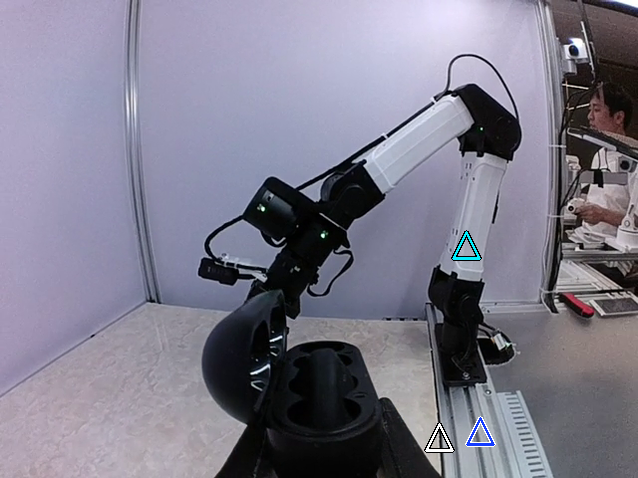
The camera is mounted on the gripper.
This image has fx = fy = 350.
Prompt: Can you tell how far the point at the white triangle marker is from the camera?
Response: 14.9 in

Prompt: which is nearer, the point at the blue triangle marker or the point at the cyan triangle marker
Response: the point at the blue triangle marker

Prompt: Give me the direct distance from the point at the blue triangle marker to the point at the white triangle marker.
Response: 2.1 in

